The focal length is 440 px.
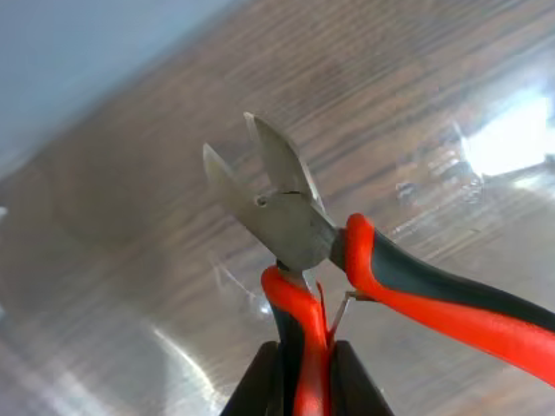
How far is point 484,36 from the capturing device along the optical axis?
4.88 inches

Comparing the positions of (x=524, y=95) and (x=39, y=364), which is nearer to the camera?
(x=524, y=95)

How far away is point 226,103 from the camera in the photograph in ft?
0.426

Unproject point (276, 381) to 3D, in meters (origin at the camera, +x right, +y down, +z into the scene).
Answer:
(0.000, 0.030, 0.075)

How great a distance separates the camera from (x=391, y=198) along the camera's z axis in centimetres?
13.8

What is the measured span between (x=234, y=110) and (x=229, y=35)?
0.068 feet

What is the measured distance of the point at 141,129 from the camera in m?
0.132

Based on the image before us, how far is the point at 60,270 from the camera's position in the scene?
145 mm

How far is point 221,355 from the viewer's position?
0.509 ft

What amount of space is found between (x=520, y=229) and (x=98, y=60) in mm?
143

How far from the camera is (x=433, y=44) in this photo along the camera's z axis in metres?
0.125

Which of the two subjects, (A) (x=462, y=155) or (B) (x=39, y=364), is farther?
(B) (x=39, y=364)

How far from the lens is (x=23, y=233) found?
0.142m

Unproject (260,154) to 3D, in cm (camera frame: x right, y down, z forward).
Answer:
(-0.5, -1.6, 13.1)

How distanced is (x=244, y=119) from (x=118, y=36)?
4.1cm

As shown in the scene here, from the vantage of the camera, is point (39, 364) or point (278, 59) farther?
point (39, 364)

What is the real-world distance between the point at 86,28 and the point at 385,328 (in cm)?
13.3

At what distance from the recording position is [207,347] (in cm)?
15.4

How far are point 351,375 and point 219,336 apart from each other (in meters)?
0.086

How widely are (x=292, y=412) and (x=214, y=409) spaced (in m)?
0.095

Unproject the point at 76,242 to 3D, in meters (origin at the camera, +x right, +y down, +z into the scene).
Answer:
(-0.063, 0.011, 0.142)
